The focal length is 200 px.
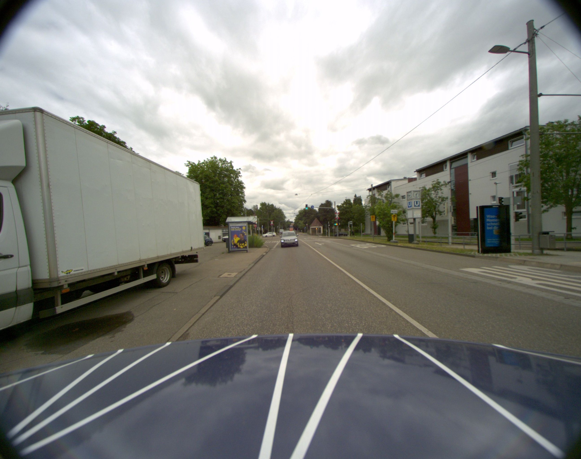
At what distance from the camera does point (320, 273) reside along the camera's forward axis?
319 inches

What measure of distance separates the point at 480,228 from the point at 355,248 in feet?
31.8

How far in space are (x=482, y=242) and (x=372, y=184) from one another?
34238 millimetres

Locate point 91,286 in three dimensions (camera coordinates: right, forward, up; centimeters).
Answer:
(-346, 353, -94)

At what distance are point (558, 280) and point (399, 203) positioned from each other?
36.2 meters

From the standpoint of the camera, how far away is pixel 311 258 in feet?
41.6

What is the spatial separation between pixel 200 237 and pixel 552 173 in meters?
26.8

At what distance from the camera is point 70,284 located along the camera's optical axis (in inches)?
126

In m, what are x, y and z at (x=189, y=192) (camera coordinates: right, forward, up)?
(-3.58, 7.14, 1.37)

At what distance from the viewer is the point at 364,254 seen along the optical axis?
14.1m

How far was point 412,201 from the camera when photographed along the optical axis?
17.1 m

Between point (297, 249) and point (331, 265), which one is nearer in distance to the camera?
point (331, 265)

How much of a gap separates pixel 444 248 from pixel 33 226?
18.6 m

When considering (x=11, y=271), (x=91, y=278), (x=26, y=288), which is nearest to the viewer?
(x=11, y=271)

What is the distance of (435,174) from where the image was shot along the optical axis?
99.5 feet

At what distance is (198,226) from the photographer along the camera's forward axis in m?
7.59

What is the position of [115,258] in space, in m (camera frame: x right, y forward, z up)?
(-3.48, 4.04, -0.54)

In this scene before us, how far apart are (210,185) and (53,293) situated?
37113 mm

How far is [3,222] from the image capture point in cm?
272

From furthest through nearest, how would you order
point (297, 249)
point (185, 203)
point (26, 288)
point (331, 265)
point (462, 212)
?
point (462, 212) > point (297, 249) > point (331, 265) > point (185, 203) > point (26, 288)

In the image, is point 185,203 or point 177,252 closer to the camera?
point 177,252

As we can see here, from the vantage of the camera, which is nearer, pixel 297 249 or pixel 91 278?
pixel 91 278

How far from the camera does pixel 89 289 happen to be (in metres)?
4.15
